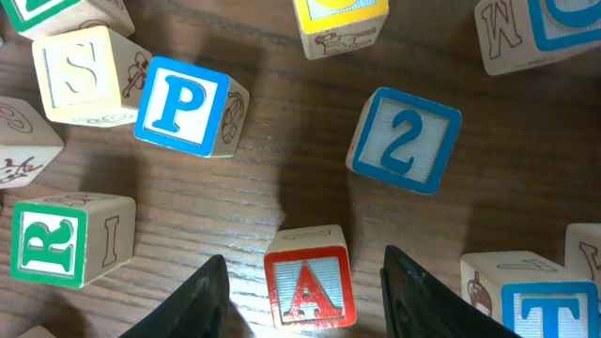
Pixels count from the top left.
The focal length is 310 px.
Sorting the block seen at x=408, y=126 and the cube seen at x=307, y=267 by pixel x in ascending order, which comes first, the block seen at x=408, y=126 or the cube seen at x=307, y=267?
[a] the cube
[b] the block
a
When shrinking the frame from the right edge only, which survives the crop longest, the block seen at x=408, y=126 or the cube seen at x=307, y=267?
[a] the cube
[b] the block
a
